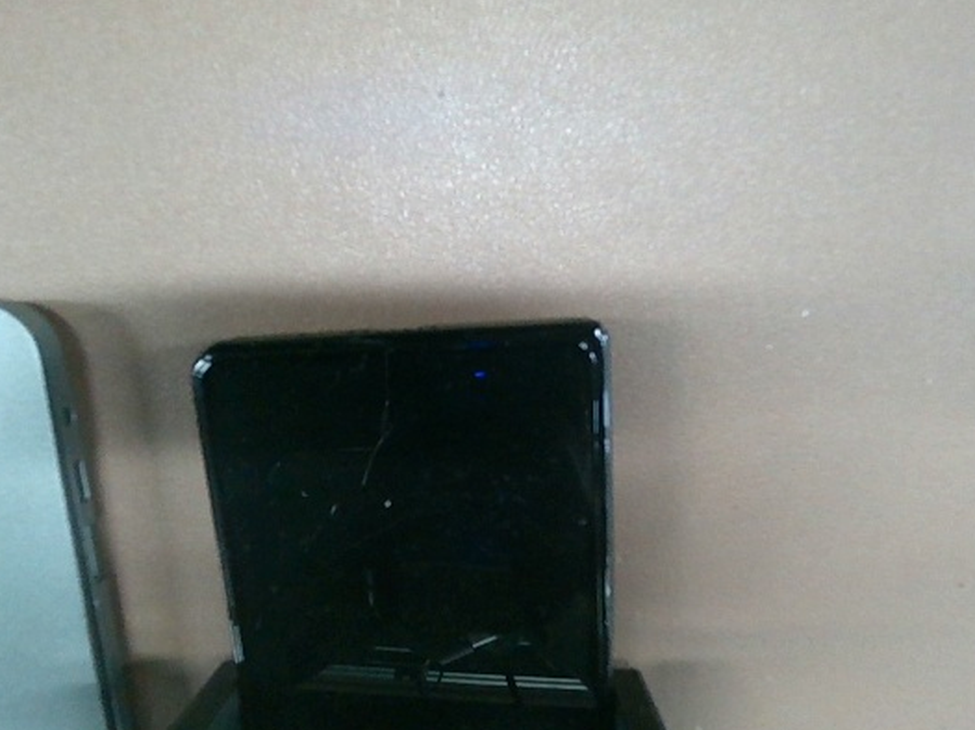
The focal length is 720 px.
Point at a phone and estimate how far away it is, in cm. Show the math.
Position in the image: (408, 480)
Edge pixels: (230, 604), (608, 595)
Span in the image = √((608 − 230)² + (604 − 595)²) = 378 px
Real span ≈ 6.9 cm
Depth = focal length × real span / span in the image = 720 × 6.9 / 378 = 13.1 cm
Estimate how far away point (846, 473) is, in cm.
14.3
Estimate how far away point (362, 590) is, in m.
0.128
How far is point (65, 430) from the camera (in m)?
0.132
